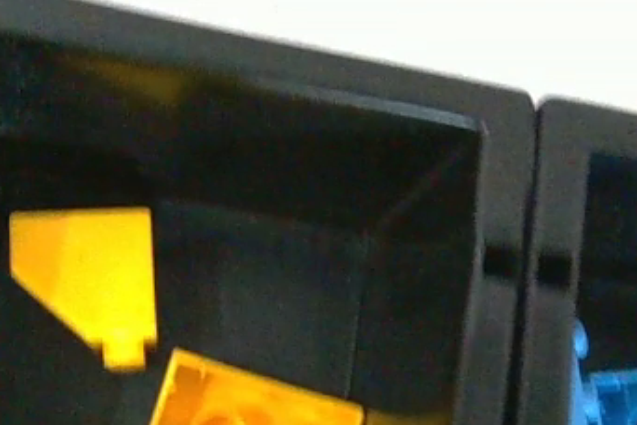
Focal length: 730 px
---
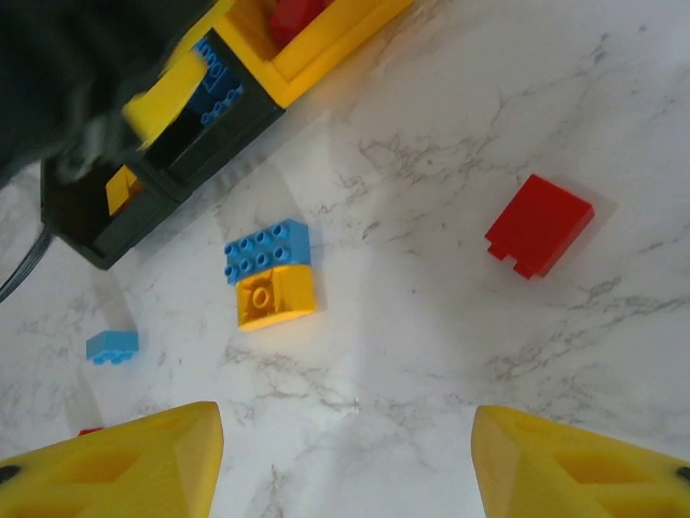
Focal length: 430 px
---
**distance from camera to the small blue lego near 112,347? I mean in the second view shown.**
Close to 0.369 metres.

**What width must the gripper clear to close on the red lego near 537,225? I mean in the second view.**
It measures about 0.033 metres.

